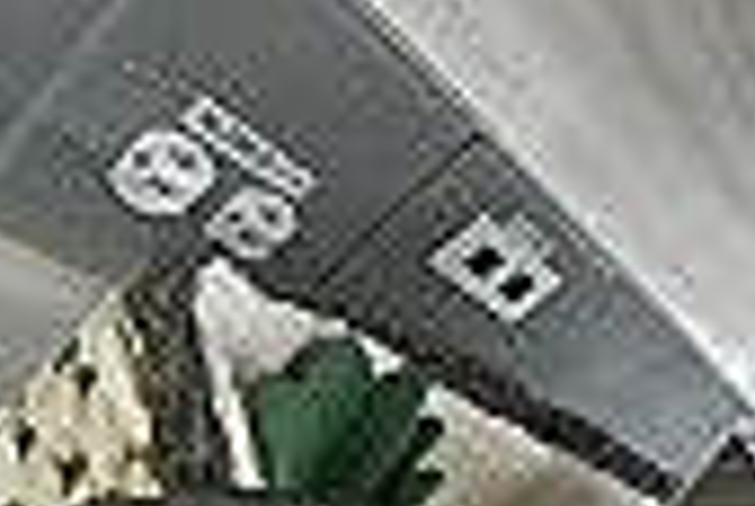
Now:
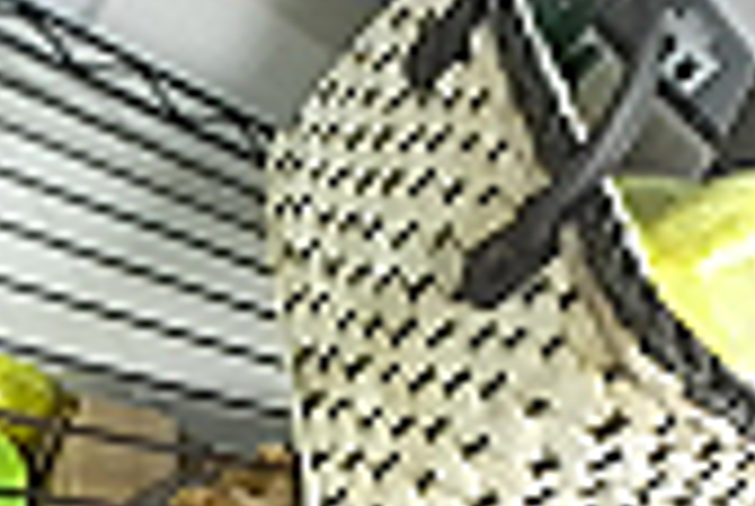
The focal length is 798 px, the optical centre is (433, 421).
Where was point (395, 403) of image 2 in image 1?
out of view
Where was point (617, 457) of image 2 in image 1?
out of view
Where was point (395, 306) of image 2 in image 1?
out of view
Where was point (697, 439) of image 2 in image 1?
out of view
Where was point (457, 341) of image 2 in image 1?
out of view
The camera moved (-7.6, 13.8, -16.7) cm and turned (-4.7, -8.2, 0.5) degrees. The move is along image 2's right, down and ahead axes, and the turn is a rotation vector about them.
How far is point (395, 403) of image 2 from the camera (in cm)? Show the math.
Match in image 1: out of view, so can't triangulate
Depth ≈ 31.2 cm
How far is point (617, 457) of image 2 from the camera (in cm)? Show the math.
Match in image 1: out of view, so can't triangulate
Depth ≈ 27.3 cm
